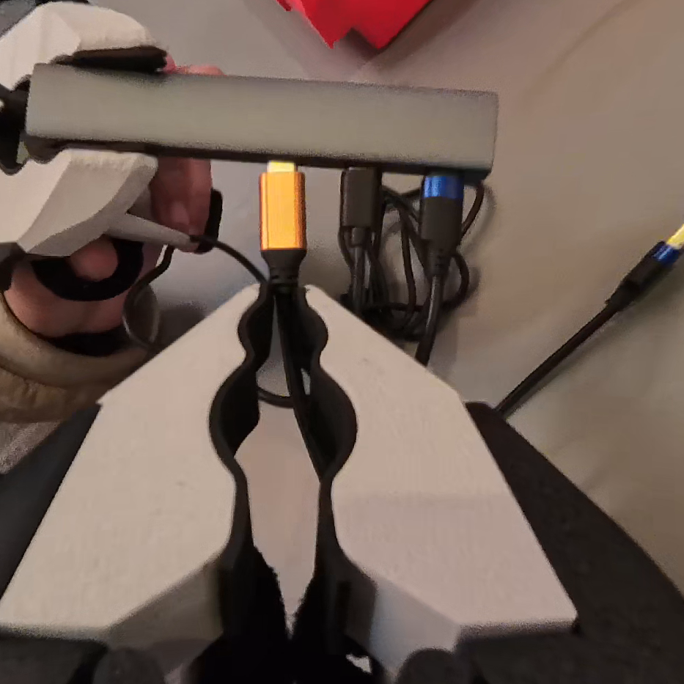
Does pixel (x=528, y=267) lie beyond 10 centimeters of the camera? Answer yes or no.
yes

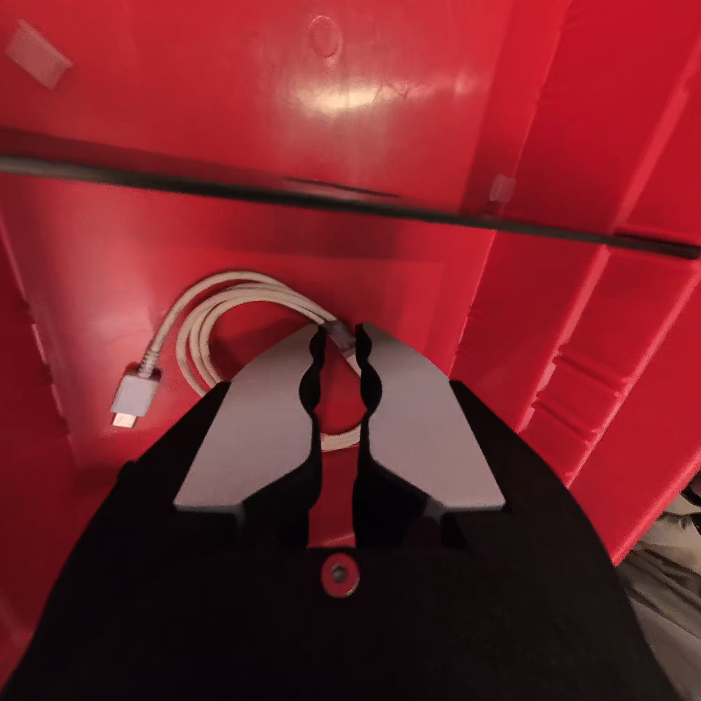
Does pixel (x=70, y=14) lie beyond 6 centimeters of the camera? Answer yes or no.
yes

